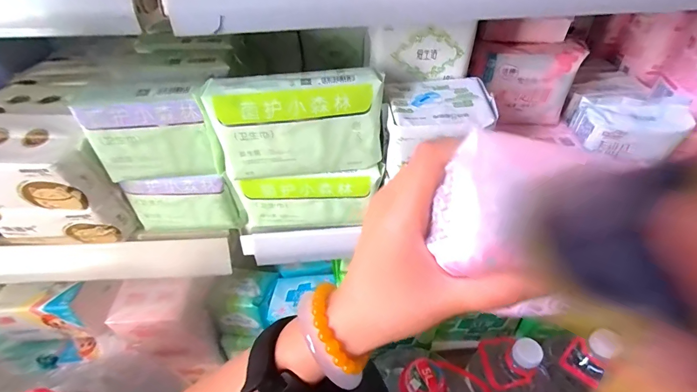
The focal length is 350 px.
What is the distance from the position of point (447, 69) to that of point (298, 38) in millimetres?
268

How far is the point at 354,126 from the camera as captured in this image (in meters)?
0.326

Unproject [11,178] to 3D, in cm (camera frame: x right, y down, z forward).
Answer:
(-31.2, -1.7, 32.8)

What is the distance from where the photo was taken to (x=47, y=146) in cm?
33.9

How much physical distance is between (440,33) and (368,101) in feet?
0.295

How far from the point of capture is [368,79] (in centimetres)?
30.7

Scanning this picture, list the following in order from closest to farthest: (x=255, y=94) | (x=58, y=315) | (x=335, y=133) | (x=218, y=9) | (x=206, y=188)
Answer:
(x=218, y=9)
(x=255, y=94)
(x=335, y=133)
(x=206, y=188)
(x=58, y=315)

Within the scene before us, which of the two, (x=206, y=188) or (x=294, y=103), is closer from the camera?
(x=294, y=103)

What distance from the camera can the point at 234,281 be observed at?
0.509 metres

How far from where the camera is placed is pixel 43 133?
1.110 feet

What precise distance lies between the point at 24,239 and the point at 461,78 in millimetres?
514

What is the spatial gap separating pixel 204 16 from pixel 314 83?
3.70 inches

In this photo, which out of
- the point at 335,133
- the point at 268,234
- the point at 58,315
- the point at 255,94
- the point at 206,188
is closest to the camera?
the point at 255,94

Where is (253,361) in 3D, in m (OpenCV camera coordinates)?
(-0.062, 0.108, 0.232)

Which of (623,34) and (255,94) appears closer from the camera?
(255,94)

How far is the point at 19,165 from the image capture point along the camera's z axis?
0.318 metres

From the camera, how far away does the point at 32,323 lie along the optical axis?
19.16 inches

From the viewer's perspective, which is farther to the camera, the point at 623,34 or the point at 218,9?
the point at 623,34

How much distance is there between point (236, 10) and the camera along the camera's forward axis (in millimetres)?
265

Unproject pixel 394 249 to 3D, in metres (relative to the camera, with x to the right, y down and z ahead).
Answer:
(0.023, 0.027, 0.179)

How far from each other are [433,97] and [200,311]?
0.413 m

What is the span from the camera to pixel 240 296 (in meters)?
0.490
